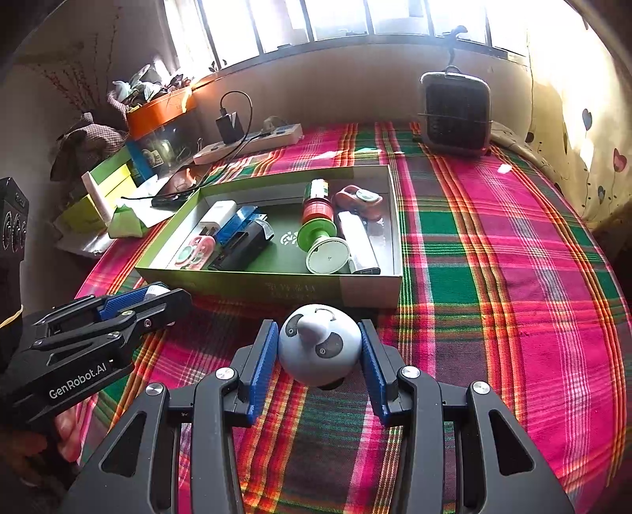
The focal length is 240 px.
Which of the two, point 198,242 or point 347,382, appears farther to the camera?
point 198,242

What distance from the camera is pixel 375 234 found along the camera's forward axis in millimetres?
210

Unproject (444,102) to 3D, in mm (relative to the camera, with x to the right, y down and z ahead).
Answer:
(189, -236, 257)

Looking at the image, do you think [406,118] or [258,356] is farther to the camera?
[406,118]

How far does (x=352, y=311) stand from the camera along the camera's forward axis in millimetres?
164

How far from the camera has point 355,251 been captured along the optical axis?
18.7 centimetres

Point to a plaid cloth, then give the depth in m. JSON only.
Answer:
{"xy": [494, 277], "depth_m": 0.155}

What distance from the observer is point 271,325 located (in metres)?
0.112

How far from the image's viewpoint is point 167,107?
0.448m

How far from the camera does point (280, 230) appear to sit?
0.241m

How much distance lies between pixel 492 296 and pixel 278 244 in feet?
0.626

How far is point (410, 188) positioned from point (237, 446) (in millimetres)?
294

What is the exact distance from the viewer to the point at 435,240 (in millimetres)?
195

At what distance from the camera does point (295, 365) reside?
10.3cm

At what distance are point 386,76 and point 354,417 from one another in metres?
0.595

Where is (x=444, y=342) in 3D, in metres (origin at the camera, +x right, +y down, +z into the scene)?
(0.083, 0.049, 0.134)

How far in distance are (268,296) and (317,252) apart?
4.8cm

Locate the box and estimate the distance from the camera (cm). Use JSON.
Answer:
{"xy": [257, 285], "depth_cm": 16.6}

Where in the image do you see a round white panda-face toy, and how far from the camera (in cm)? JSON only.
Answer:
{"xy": [320, 348], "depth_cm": 10.1}

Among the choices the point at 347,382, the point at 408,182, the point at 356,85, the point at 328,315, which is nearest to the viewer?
the point at 328,315
